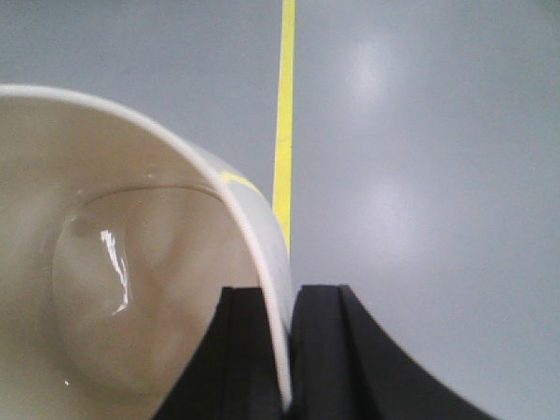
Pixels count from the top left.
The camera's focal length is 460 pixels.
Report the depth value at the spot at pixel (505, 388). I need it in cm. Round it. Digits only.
100
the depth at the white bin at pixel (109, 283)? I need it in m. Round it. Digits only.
0.22
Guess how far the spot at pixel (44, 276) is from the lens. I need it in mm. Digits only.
203
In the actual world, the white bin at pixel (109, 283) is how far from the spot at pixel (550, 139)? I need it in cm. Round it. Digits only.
165
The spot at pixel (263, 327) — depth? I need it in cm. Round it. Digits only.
10
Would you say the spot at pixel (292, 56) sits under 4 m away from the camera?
yes
